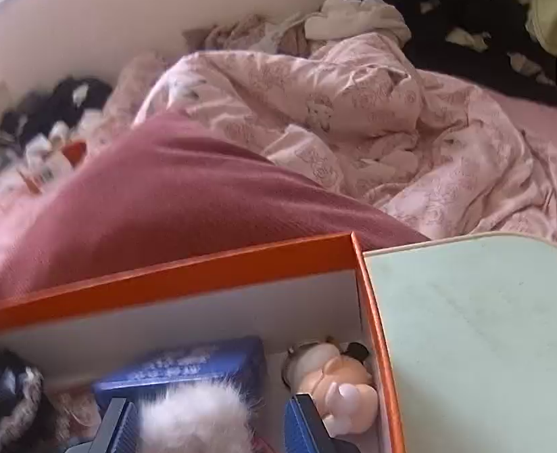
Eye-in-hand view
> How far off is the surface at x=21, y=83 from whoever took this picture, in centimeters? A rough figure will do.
Estimated at 130 centimeters.
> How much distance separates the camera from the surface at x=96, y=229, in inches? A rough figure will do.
Approximately 12 inches.
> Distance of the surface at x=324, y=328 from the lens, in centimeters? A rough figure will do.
The camera is 19 centimeters from the surface at x=324, y=328.
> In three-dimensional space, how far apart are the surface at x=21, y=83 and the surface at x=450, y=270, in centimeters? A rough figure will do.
Straight line: 161 centimeters.
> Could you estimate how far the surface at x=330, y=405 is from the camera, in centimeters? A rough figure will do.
Roughly 14 centimeters.
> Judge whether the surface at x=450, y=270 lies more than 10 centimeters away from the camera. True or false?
true
